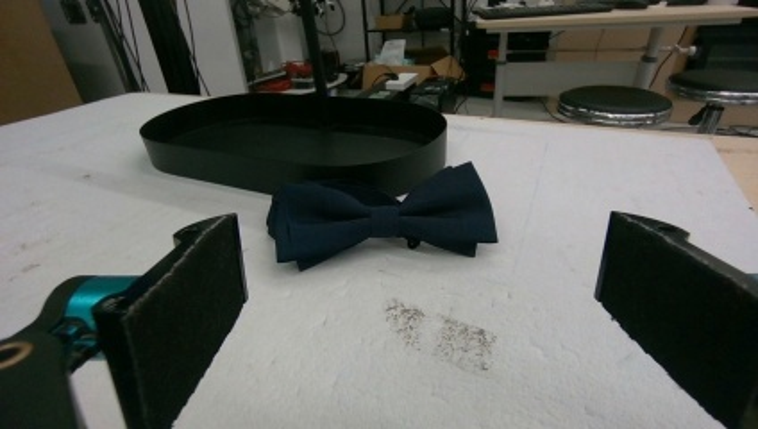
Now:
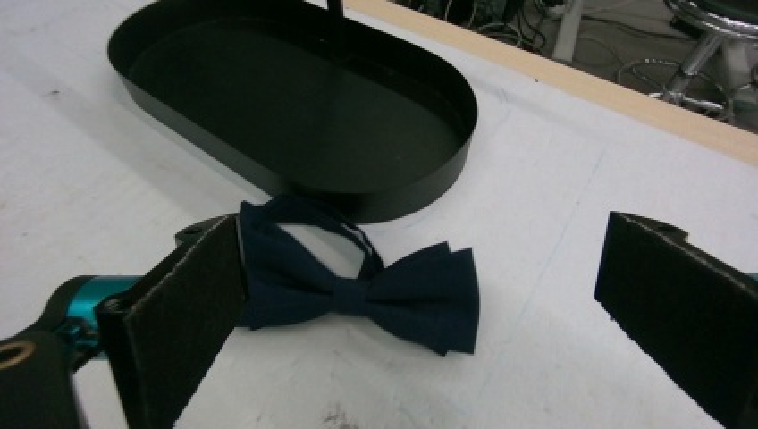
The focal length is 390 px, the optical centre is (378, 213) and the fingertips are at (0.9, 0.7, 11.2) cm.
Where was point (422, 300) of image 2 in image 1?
[444, 209]
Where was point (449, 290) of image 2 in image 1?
[465, 195]
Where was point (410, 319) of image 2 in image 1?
[439, 222]
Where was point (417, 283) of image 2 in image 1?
[438, 195]
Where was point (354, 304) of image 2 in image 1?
[391, 220]
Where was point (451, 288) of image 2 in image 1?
[465, 194]
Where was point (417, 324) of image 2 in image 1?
[445, 225]
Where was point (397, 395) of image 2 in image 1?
[444, 286]
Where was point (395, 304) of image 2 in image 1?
[425, 215]
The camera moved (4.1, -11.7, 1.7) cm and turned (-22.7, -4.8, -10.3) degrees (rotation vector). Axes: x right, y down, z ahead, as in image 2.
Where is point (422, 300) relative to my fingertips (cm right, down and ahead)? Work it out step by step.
In image 1: (444, 209)
Lens distortion: small
Corrected for the turn = (444, 209) rotated by (22.7, 4.8, 10.3) degrees = (500, 61)
Disparity in y = 61 − 300 = -239 px
Pixels from centre = 61 − 213 = -152 px
Depth = (focal length × move down − pixels from centre × move ahead) ÷ disparity = (390 × (-11.7) − (-152) × 1.7) ÷ (-239) = (-4563 − (-258.4)) ÷ (-239) = -4304.6 ÷ (-239) = 18.0 cm
Right of the camera = (x − centre x) × depth ÷ focal length = (422 − 378) × 18.0 ÷ 390 = 2.0 cm
Down from the camera = (y − centre y) × depth ÷ focal length = (300 − 213) × 18.0 ÷ 390 = 4.0 cm
Offset = (right, down, depth) − fingertips = (2.0, 4.0, 18.0) − (0.9, 0.7, 11.2) = (1.1, 3.3, 6.8) cm
Between the fingers? no
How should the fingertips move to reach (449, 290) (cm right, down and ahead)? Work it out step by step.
In image 1: (465, 195)
Lens distortion: small
Corrected for the turn = (465, 195) rotated by (22.7, 4.8, 10.3) degrees = (528, 49)
Disparity in y = 49 − 290 = -241 px
Pixels from centre = 49 − 213 = -164 px
Depth = (focal length × move down − pixels from centre × move ahead) ÷ disparity = (390 × (-11.7) − (-164) × 1.7) ÷ (-241) = (-4563 − (-278.8)) ÷ (-241) = -4284.2 ÷ (-241) = 17.8 cm
Right of the camera = (x − centre x) × depth ÷ focal length = (449 − 378) × 17.8 ÷ 390 = 3.2 cm
Down from the camera = (y − centre y) × depth ÷ focal length = (290 − 213) × 17.8 ÷ 390 = 3.5 cm
Offset = (right, down, depth) − fingertips = (3.2, 3.5, 17.8) − (0.9, 0.7, 11.2) = (2.3, 2.8, 6.6) cm
Between the fingers? no
